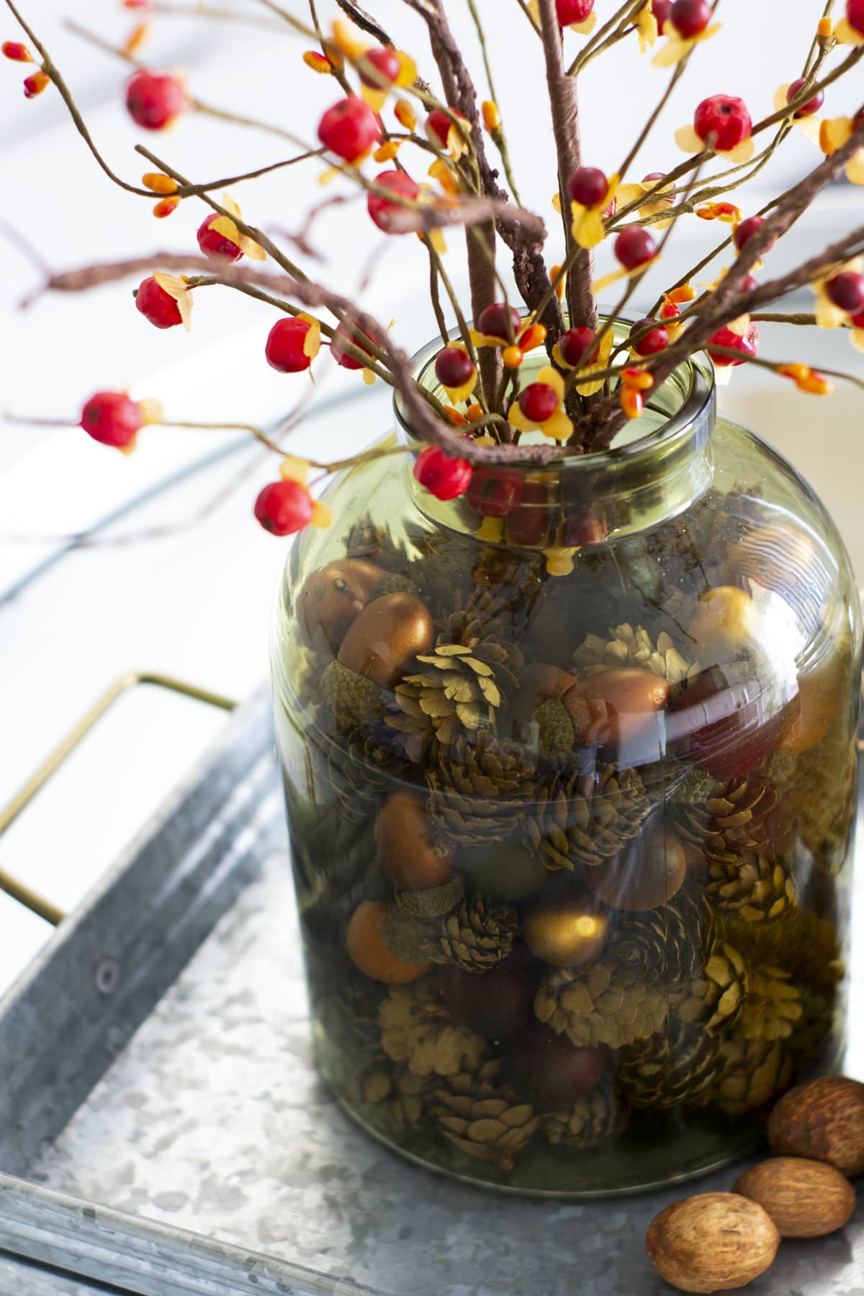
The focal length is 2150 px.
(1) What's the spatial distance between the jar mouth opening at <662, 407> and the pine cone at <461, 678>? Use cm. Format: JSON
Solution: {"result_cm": 11.3}
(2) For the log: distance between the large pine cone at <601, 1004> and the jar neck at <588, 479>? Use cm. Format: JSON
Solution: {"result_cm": 17.1}
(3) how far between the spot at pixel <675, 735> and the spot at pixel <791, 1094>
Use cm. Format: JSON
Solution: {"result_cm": 16.7}
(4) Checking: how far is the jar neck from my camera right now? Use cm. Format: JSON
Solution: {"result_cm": 62.7}
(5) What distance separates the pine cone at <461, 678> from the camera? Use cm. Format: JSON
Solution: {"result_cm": 64.6}
